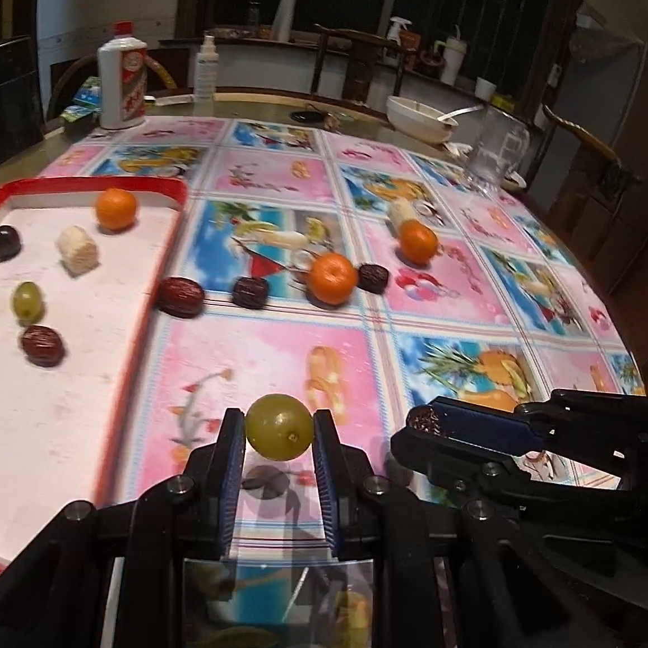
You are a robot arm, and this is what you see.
Q1. Making a collage where they overlap and the real depth order is kept, which of the white bottle at pixel (x=121, y=57) or the round green grape at pixel (x=277, y=421) goes in front? Format: JSON
A1. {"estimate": "the round green grape"}

Q2. Panning a tight window horizontally from the round green grape at pixel (x=277, y=421) toward the white bottle at pixel (x=121, y=57): is that a pan to the right or left? Format: JSON
A2. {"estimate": "left"}

Q3. After mirroring the image horizontally, which of the two has the smaller x coordinate, the round green grape at pixel (x=277, y=421) or the white bottle at pixel (x=121, y=57)? Format: JSON
A3. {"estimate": "the round green grape"}

